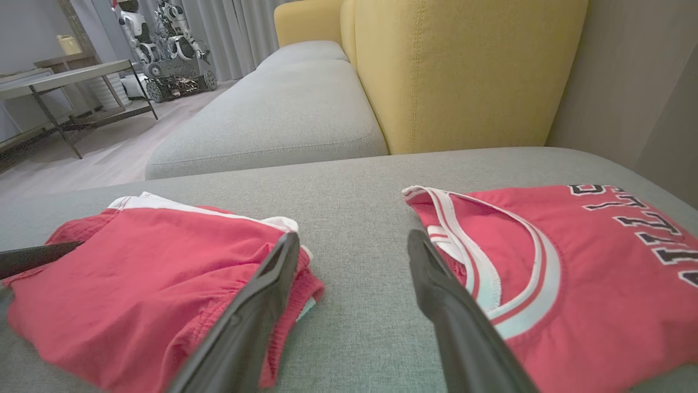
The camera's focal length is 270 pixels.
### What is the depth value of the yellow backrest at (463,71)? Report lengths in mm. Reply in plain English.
From the viewpoint of this photo, the yellow backrest at (463,71) is 443 millimeters away.

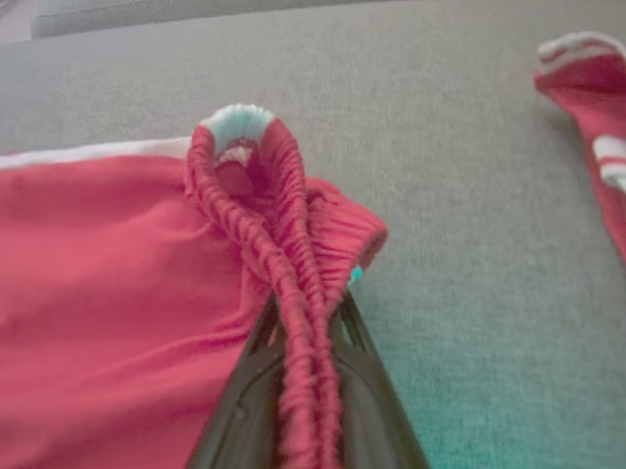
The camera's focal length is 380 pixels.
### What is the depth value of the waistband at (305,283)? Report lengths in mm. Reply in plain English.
From the viewpoint of this photo, the waistband at (305,283) is 91 millimeters away.

